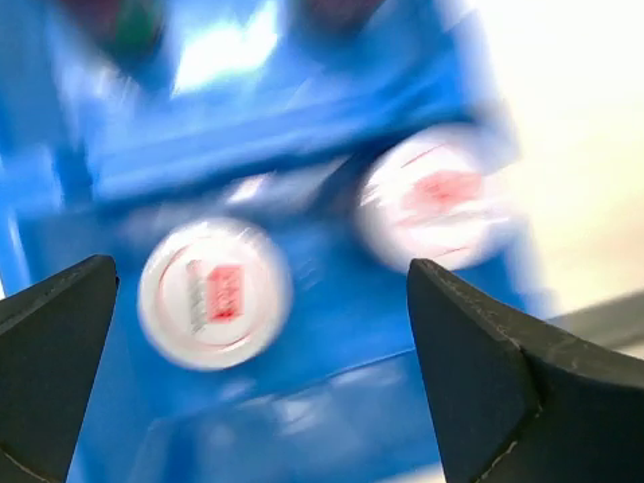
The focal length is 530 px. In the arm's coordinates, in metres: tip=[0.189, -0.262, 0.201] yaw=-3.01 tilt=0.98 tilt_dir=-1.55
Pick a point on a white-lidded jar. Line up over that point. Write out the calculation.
White-lidded jar: pixel (429, 205)
Where the gripper would land: (232, 264)
Gap right in the picture ≈ 0.090 m
Gap up in the picture ≈ 0.027 m
Picture right, in the arm's axes = (cos(yaw), sin(yaw)) = (cos(-3.01), sin(-3.01)) = (-0.991, -0.131)
Picture up, in the arm's axes = (-sin(yaw), cos(yaw)) = (0.131, -0.991)
Move = gap right × picture right + gap up × picture up = 0.090 × (-0.991, -0.131) + 0.027 × (0.131, -0.991) = (-0.086, -0.039) m
Target = tip + move = (0.189, -0.262) + (-0.086, -0.039) = (0.103, -0.301) m
Length of the move = √((-0.086)² + (-0.039)²) = 0.094 m
Already lined up (within 0.02 m)? 0.094 ≥ 0.02, so no
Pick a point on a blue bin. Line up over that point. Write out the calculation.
Blue bin: pixel (82, 144)
Where the gripper would land: (232, 264)
Gap right in the picture ≈ -0.085 m
Gap up in the picture ≈ 0.071 m
Picture right, in the arm's axes = (cos(yaw), sin(yaw)) = (cos(-3.01), sin(-3.01)) = (-0.991, -0.131)
Picture up, in the arm's axes = (-sin(yaw), cos(yaw)) = (0.131, -0.991)
Move = gap right × picture right + gap up × picture up = -0.085 × (-0.991, -0.131) + 0.071 × (0.131, -0.991) = (0.094, -0.059) m
Target = tip + move = (0.189, -0.262) + (0.094, -0.059) = (0.283, -0.321) m
Length of the move = √(0.094² + (-0.059)²) = 0.111 m
Already lined up (within 0.02 m)? 0.111 ≥ 0.02, so no
